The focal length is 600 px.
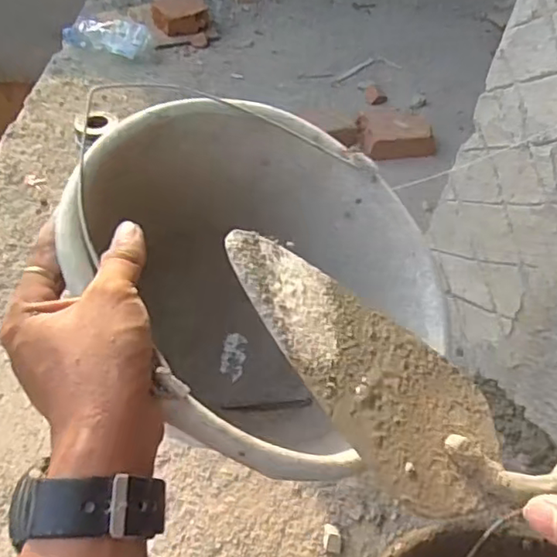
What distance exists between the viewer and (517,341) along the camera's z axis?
30.68 inches

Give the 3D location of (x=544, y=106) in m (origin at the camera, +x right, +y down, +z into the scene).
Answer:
(0.285, -0.185, 0.643)

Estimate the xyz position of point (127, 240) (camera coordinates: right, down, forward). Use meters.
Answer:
(-0.084, -0.021, 0.330)

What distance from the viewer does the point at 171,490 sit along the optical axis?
689 mm

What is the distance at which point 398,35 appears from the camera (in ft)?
5.017

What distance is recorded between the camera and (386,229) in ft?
1.425

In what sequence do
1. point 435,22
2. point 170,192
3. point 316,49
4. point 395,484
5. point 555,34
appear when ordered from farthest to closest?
point 435,22 → point 316,49 → point 555,34 → point 170,192 → point 395,484

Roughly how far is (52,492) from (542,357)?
65.5 cm

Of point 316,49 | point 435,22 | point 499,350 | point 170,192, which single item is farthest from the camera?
point 435,22

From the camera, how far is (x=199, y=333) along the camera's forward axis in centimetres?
51.1

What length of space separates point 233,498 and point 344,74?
101.9 centimetres

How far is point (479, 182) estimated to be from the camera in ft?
2.503

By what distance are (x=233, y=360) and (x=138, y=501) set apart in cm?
24.6

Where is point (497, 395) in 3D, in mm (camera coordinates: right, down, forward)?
(292, 156, 812)

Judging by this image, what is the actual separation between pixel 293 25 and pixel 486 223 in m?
0.988

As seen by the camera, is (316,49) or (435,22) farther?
(435,22)

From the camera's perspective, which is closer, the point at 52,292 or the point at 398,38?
the point at 52,292

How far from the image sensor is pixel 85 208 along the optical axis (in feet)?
1.100

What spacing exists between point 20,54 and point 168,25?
67.6cm

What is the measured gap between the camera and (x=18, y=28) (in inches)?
69.41

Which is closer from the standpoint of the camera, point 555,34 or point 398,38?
point 555,34

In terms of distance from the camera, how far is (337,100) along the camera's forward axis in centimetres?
128.8

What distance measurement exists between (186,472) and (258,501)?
0.297 ft
